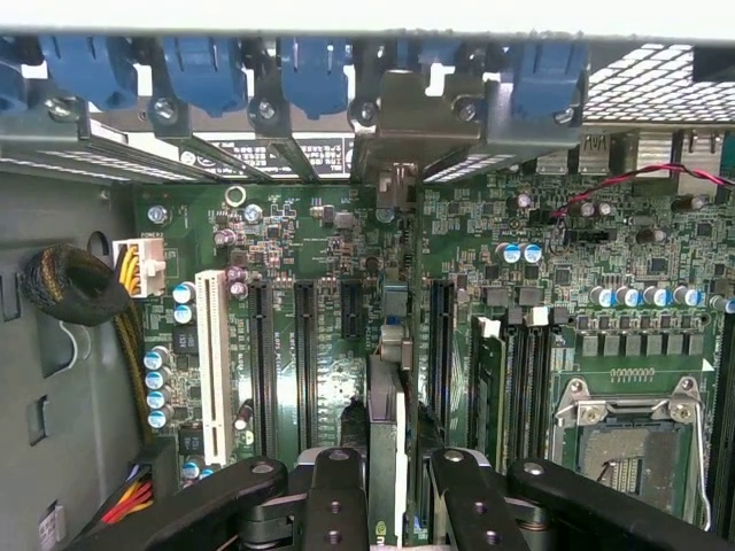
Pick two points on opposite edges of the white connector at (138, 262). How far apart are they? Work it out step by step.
Physical size ≈ 2.4 cm
Edge pixels: (137, 238), (141, 298)
Size in pixels = √((141 - 137)² + (298 - 238)²) = 60 px
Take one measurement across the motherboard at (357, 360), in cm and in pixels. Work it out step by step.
Physical size ≈ 27.0 cm
Edge pixels: (152, 369), (722, 346)
Size in pixels = √((722 - 152)² + (369 - 346)²) = 570 px
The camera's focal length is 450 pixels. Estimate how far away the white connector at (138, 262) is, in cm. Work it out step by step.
Distance = focal length · physical size / size in pixels = 450 · 2.4 / 60 = 18.0 cm
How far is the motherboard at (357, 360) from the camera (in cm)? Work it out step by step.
Distance = focal length · physical size / size in pixels = 450 · 27.0 / 570 = 21.3 cm
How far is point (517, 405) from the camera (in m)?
0.215
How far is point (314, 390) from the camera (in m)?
0.211
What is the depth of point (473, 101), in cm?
9.1
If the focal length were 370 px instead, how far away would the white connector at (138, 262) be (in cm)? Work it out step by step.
Distance = focal length · physical size / size in pixels = 370 · 2.4 / 60 = 14.8 cm
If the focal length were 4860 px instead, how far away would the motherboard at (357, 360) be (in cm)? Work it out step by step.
Distance = focal length · physical size / size in pixels = 4860 · 27.0 / 570 = 230.2 cm
